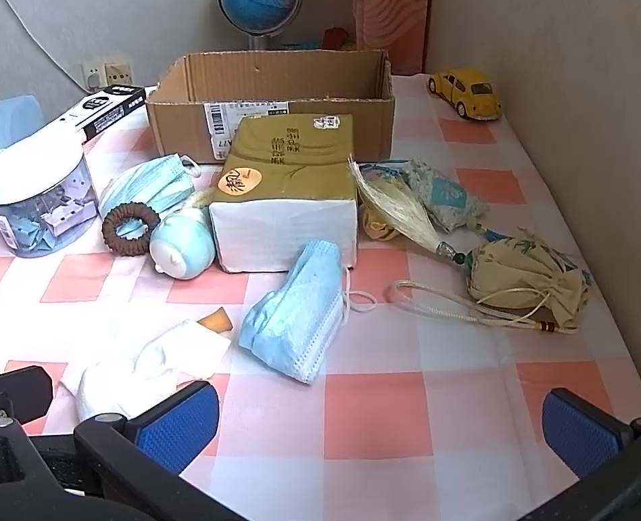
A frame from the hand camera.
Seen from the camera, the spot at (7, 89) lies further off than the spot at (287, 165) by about 1071 millimetres.
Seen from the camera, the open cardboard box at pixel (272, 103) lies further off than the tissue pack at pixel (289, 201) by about 107 millimetres.
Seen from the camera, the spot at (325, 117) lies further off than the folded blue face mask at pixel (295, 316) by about 121 millimetres.
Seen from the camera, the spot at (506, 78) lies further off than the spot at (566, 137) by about 144 millimetres.
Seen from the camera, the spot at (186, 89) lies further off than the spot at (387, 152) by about 90 millimetres.
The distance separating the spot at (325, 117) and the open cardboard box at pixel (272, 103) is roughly 54 millimetres.
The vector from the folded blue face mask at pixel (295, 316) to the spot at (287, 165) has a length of 116 millimetres.
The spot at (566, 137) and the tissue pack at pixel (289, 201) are 255 millimetres apart.
